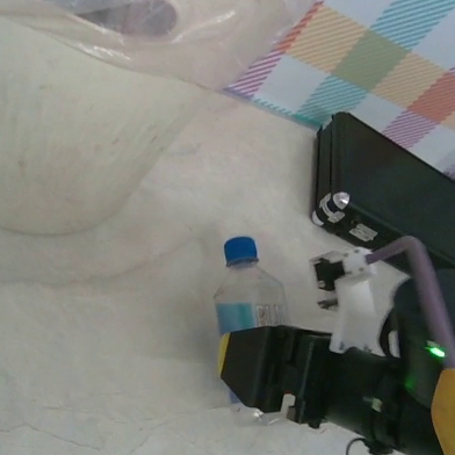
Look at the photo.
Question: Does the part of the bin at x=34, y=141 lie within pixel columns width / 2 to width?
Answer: No.

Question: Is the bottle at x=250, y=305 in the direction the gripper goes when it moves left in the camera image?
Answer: No.

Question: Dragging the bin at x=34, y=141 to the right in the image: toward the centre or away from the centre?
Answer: Toward the centre.

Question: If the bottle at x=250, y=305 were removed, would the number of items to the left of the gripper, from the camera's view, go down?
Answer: No.

